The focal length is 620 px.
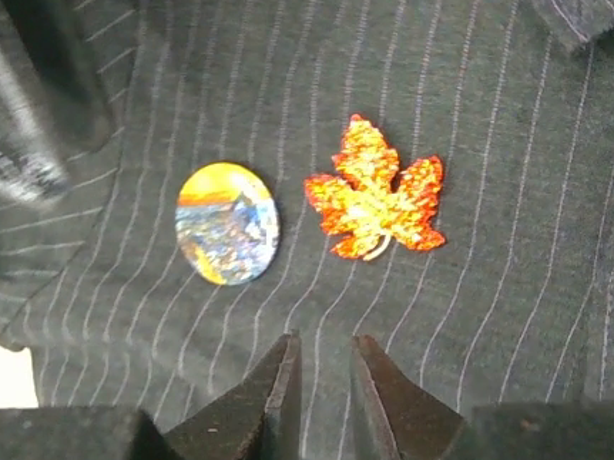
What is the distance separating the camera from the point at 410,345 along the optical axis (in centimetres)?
19.0

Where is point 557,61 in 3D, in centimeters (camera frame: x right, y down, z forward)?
(7.0, -4.7, 16.6)

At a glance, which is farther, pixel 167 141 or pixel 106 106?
pixel 167 141

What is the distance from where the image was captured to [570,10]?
0.153 m

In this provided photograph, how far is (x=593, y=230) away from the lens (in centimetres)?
16.6

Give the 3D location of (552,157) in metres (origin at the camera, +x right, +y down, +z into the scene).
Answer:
(0.069, -0.020, 0.170)

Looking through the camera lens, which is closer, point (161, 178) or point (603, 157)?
point (603, 157)

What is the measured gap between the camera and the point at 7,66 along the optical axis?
5.50 inches

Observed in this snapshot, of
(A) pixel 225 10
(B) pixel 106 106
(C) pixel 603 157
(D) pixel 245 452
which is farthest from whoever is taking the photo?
(A) pixel 225 10

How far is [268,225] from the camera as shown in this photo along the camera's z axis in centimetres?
21.5

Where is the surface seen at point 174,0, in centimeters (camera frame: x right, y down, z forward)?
(-4.9, -8.6, 22.7)

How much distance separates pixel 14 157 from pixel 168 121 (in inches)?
3.42

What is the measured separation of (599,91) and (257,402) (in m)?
0.125

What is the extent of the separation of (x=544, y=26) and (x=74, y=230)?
0.639ft

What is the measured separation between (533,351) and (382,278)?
5.1cm

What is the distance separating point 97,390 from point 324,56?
0.160 m

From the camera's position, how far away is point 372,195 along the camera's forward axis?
19.5 cm

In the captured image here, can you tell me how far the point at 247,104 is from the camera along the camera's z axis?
0.218m

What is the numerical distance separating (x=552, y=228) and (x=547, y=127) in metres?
0.029

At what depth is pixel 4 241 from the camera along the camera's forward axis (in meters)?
0.270

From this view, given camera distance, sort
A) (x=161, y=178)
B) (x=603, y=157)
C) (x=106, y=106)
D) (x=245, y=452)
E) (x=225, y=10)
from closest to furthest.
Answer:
1. (x=245, y=452)
2. (x=603, y=157)
3. (x=106, y=106)
4. (x=225, y=10)
5. (x=161, y=178)

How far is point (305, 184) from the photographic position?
0.678 feet

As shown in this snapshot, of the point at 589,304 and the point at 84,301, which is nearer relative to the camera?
the point at 589,304
